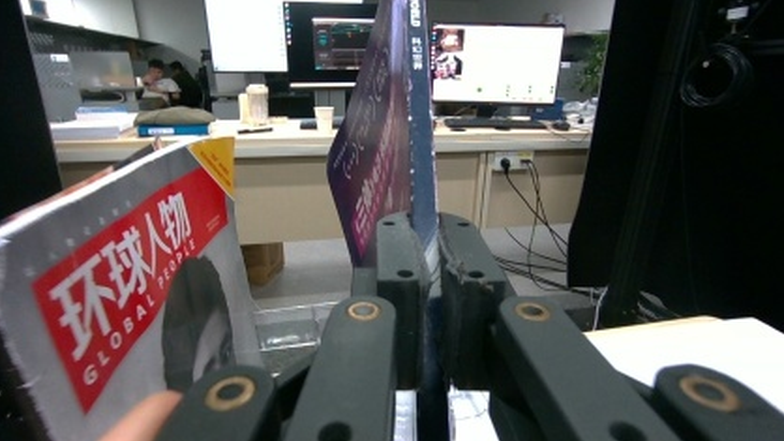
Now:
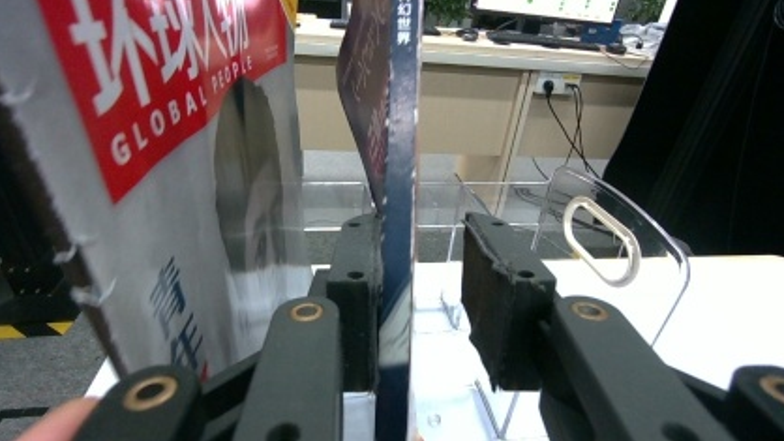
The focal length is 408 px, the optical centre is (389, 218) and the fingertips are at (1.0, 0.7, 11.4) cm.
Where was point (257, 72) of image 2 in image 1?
[200, 246]
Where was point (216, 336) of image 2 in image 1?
out of view
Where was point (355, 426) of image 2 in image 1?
out of view
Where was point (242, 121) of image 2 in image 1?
[188, 291]
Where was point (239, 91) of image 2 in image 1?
[184, 271]
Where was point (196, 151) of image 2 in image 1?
[146, 342]
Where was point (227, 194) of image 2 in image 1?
[175, 358]
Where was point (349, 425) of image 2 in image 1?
out of view
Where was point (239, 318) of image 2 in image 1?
out of view
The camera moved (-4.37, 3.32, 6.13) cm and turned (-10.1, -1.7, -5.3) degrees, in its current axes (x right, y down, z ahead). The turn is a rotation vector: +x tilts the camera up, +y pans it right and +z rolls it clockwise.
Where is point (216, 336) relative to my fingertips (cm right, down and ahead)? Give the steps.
In image 1: out of view, so can't triangulate
Depth by eye ~ 13.2 cm
Right of the camera = (x - centre x) * depth / focal length = (216 - 389) * 13.2 / 408 = -5.6 cm
Down from the camera = (y - centre y) * depth / focal length = (336 - 218) * 13.2 / 408 = 3.8 cm
Offset = (right, down, depth) - fingertips = (-5.6, 3.8, 13.2) - (1.0, 0.7, 11.4) = (-6.6, 3.1, 1.8) cm
Would the fingertips close on that exact spot? no
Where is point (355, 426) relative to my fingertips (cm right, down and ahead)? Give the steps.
In image 1: out of view, so can't triangulate
Depth by eye ~ 26.4 cm
Right of the camera = (x - centre x) * depth / focal length = (355 - 389) * 26.4 / 408 = -2.2 cm
Down from the camera = (y - centre y) * depth / focal length = (426 - 218) * 26.4 / 408 = 13.5 cm
Offset = (right, down, depth) - fingertips = (-2.2, 13.5, 26.4) - (1.0, 0.7, 11.4) = (-3.2, 12.8, 15.0) cm
Would the fingertips close on that exact spot? no
